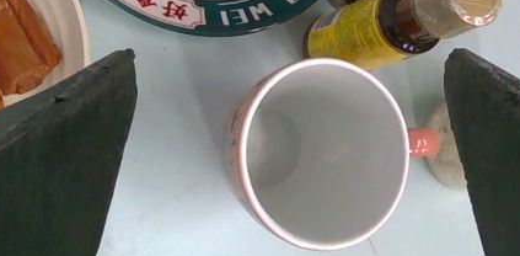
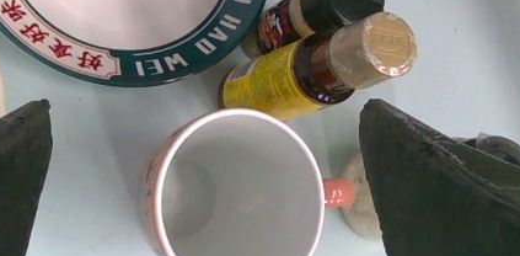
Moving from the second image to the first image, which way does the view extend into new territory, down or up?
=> Down
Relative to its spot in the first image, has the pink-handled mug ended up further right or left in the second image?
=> Left
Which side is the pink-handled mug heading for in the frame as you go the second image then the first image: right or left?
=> Right
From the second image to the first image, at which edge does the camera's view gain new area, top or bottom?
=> Bottom
